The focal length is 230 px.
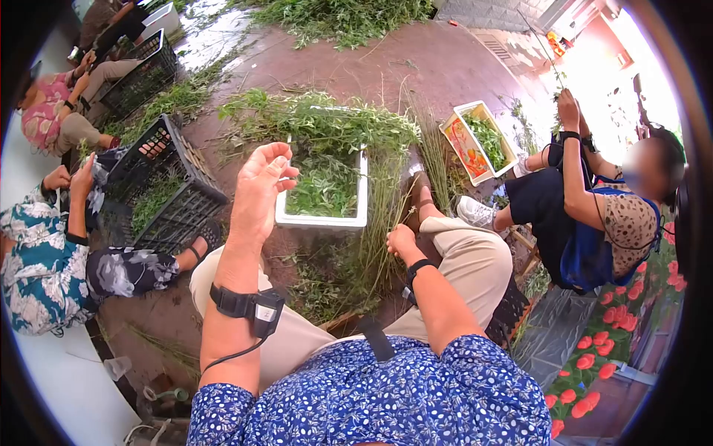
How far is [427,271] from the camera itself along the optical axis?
0.437m

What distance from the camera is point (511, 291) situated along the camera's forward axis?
0.561 metres

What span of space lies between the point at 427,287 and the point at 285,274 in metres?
0.527

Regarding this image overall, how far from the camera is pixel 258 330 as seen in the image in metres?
0.274

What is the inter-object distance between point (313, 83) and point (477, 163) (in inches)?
31.76

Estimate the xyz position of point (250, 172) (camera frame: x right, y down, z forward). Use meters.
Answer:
(-0.122, -0.064, 0.274)

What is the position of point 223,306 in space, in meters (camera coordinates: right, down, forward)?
(-0.157, 0.109, 0.254)

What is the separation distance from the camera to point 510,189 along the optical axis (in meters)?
0.585

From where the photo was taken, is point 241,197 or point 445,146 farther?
point 445,146

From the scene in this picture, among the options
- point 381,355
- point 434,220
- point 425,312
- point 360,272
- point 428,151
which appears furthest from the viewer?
point 428,151

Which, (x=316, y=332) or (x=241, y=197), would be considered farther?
(x=316, y=332)

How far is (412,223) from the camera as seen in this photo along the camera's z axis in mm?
790

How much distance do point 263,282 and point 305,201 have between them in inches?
12.77

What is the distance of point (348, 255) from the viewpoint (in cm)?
80.6

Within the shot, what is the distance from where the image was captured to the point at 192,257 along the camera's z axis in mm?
629

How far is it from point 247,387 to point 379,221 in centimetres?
63.6

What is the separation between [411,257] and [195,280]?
0.444m

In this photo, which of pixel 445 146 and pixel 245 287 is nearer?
pixel 245 287

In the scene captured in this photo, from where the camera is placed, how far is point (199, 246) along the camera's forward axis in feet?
2.217

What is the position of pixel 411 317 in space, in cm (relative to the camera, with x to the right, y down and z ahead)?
(14.9, 21.1, 46.3)

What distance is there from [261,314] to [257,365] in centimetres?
11.0

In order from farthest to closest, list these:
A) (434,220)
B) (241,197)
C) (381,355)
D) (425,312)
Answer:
(434,220) → (425,312) → (381,355) → (241,197)

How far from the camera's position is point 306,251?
78.5 cm
